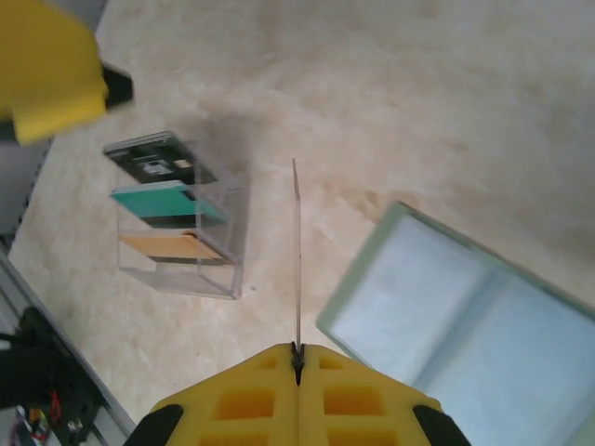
distance camera to the point at <94, 333> = 40 centimetres
camera-to-point at <522, 133> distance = 22 centimetres
the point at <181, 163> distance from lens = 29 centimetres
